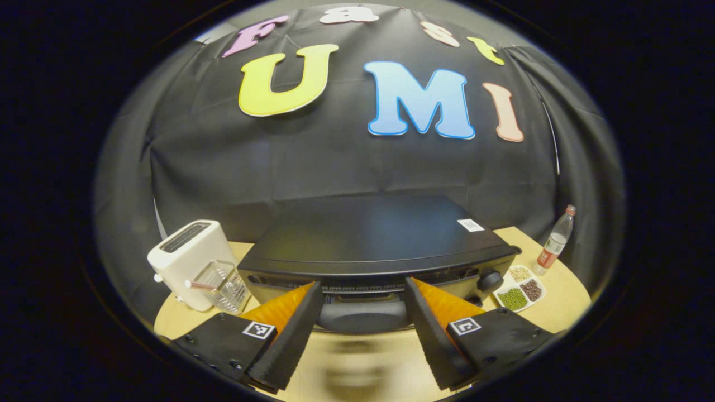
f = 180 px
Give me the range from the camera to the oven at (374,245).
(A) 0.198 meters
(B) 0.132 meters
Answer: A
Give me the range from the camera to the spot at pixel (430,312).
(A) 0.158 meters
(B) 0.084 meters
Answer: B
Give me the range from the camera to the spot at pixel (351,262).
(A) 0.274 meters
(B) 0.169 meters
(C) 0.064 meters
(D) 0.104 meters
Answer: B
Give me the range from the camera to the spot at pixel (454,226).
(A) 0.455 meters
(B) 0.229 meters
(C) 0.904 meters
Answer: B
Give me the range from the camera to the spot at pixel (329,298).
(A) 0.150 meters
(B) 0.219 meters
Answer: A
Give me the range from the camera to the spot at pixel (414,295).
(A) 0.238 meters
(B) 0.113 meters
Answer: B
